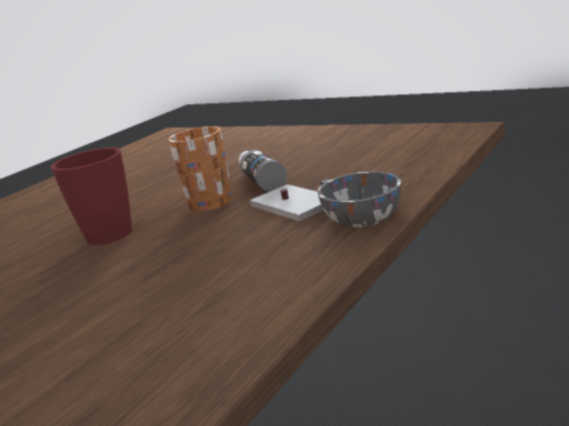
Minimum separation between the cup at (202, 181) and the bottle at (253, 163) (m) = 0.037
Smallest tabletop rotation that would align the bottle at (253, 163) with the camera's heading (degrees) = 18
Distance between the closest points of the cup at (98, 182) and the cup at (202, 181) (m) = 0.075
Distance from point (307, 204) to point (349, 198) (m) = 0.061
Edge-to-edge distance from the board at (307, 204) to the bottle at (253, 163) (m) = 0.012
